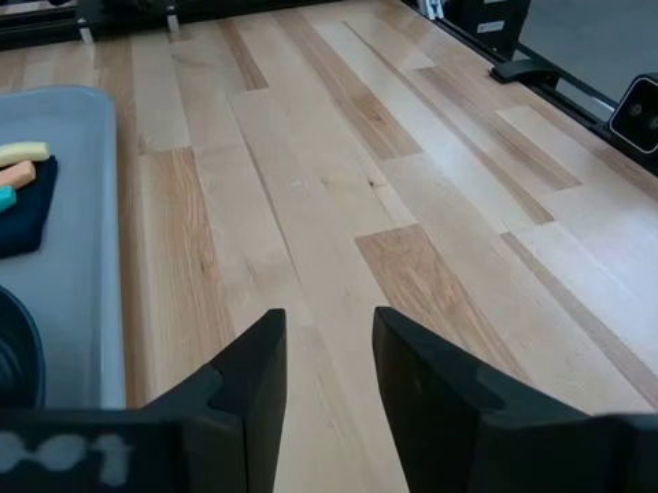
- What depth would a depth sensor at the camera report for the point at <618, 63>? Use a full sentence.
- The point at <618, 63> has a depth from the camera of 248.2 centimetres.
- What depth would a depth sensor at the camera report for the point at <10, 103>? Use a full sentence.
- The point at <10, 103> has a depth from the camera of 37.8 centimetres.
- What depth would a depth sensor at the camera report for the point at <176, 56>? Use a full sentence.
- The point at <176, 56> has a depth from the camera of 49.4 centimetres.
- What depth would a depth sensor at the camera report for the point at <565, 325>? Use a full sentence.
- The point at <565, 325> has a depth from the camera of 24.8 centimetres.
